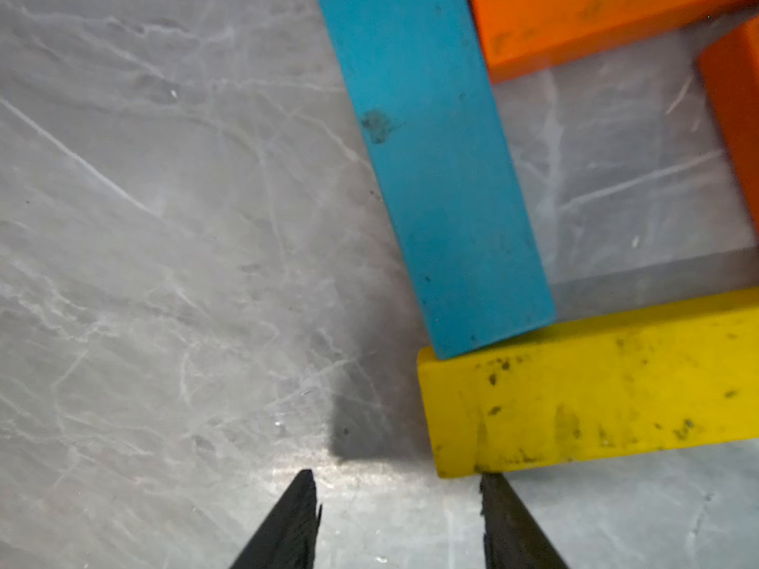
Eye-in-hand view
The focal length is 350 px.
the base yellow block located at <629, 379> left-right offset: right 5.3 cm
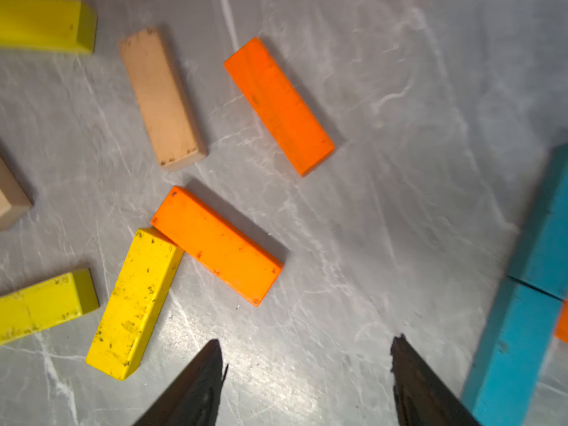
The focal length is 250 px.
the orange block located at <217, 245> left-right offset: left 6.1 cm
